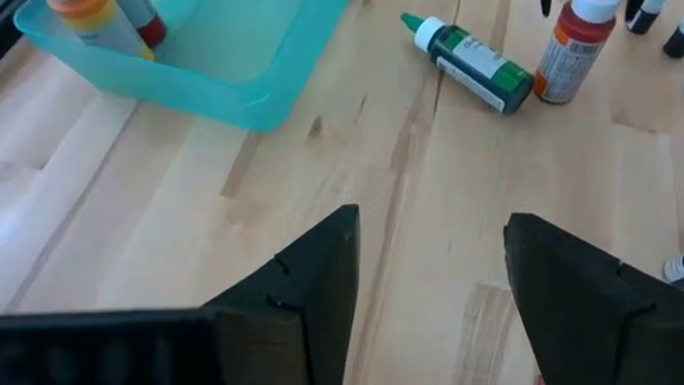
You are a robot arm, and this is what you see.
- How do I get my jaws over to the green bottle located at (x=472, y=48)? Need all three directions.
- 1.7 in right / 0.7 in up / 8.8 in forward.
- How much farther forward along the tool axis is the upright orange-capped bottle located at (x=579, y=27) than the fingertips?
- 7.1 in.
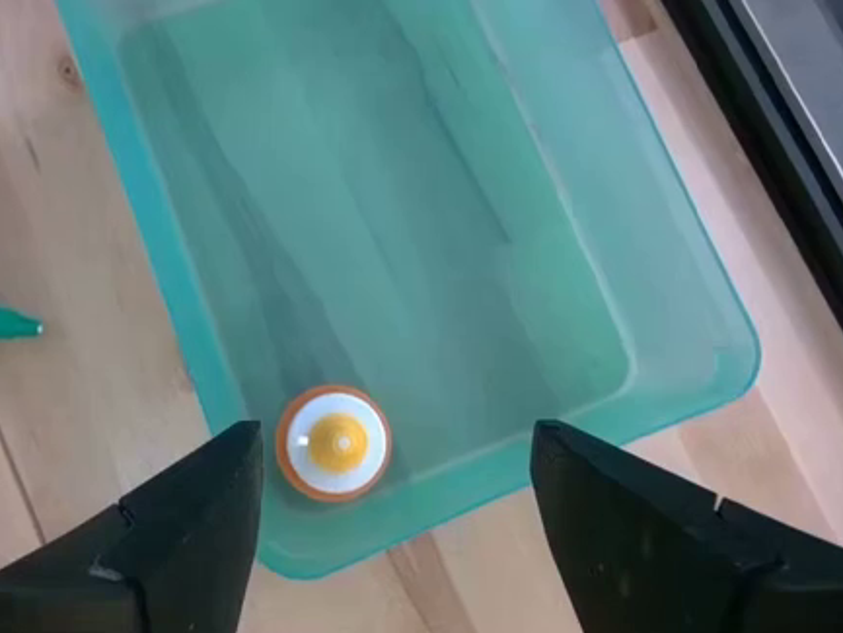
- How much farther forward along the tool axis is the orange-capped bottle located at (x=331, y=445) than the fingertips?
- 2.0 in.
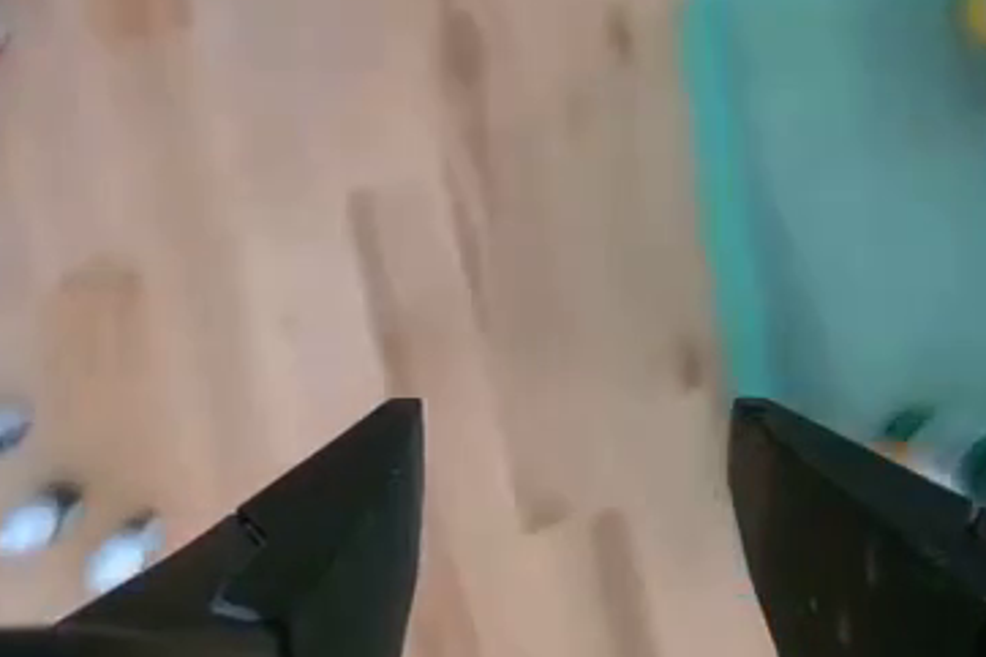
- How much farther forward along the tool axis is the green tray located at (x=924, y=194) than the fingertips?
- 10.8 in.
